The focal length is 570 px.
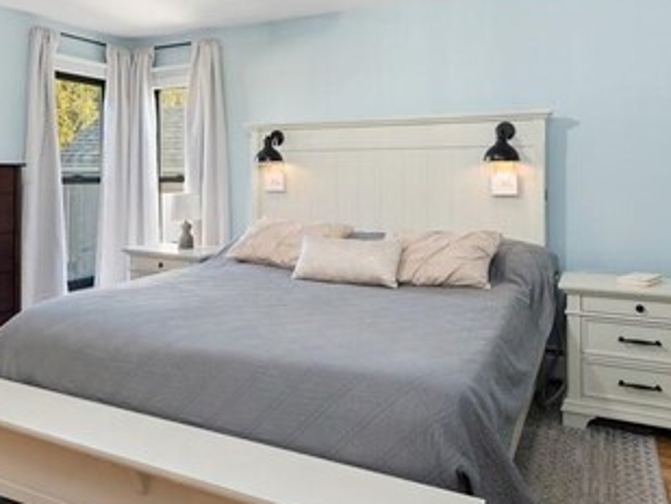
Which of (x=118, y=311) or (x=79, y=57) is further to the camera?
(x=79, y=57)

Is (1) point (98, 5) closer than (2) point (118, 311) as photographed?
No

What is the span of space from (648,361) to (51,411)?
8.67 ft

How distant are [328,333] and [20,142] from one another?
3.31m

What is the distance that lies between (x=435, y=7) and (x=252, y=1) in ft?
4.01

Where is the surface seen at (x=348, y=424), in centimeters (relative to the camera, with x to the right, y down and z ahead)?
(3, 48, 169)

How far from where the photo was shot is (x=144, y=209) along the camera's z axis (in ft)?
16.2

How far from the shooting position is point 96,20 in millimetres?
4185

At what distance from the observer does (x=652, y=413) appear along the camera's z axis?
2.91 m

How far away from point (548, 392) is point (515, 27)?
222cm

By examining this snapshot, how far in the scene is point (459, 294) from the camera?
9.05ft

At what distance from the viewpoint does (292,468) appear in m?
1.64

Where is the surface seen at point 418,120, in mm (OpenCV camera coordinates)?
(529, -864, 3668)

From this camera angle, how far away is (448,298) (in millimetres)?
2664

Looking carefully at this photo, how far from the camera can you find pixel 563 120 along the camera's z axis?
3490 mm

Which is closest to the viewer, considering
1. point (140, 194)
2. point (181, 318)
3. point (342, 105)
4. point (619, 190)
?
point (181, 318)

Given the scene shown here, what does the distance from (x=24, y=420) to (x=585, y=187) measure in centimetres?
312

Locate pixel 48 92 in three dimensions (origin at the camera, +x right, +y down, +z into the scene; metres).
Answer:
(-2.16, -1.21, 4.17)

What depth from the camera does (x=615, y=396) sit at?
2.98 metres

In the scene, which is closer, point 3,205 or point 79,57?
point 3,205

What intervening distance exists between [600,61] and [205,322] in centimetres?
275

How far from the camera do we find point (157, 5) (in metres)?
3.80

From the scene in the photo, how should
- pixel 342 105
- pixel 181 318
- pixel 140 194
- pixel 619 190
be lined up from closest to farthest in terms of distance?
pixel 181 318
pixel 619 190
pixel 342 105
pixel 140 194
